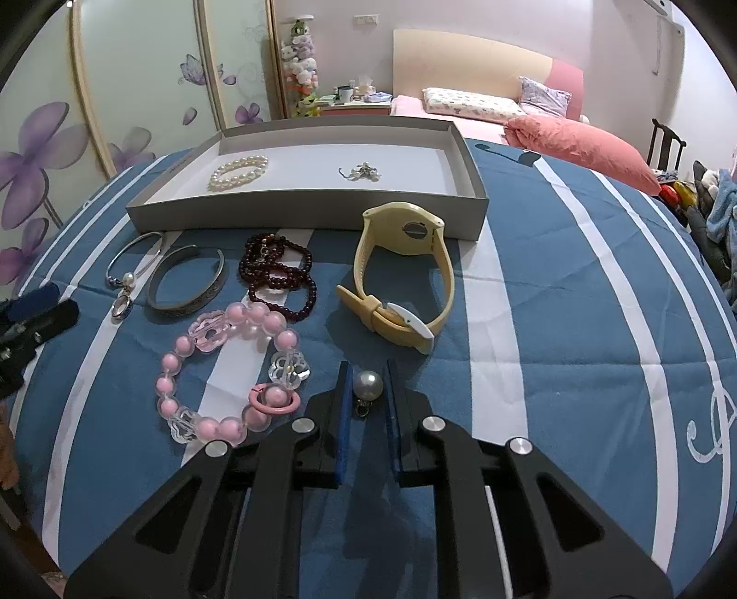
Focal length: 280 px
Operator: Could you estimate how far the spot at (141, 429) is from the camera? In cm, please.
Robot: Approx. 10.5 cm.
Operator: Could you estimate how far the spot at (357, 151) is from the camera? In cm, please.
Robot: Approx. 29.4 cm.
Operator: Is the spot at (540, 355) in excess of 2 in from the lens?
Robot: Yes.
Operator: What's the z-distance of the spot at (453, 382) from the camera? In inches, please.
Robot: Approx. 4.9 in.
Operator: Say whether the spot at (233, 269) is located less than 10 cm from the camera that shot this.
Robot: No.
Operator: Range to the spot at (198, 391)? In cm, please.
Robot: Approx. 12.2 cm.
